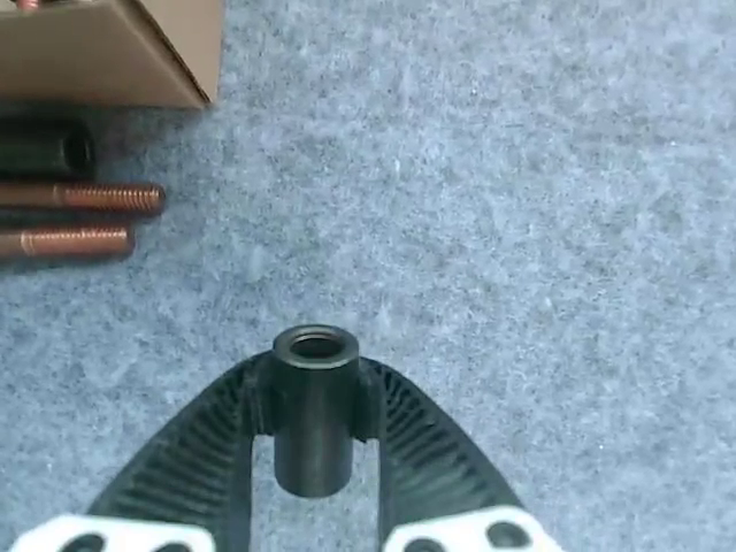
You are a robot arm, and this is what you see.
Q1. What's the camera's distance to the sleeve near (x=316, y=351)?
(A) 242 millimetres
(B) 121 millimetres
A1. (B) 121 millimetres

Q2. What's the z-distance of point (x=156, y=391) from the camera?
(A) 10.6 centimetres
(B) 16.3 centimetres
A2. (B) 16.3 centimetres

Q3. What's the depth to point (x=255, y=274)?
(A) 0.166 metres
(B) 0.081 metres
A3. (A) 0.166 metres

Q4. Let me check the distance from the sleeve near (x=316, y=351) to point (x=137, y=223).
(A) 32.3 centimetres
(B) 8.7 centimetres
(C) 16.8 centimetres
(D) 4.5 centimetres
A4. (B) 8.7 centimetres

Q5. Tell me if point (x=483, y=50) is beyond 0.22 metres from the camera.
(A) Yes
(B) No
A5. (B) No

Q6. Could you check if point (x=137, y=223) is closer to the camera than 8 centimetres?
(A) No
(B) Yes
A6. (A) No

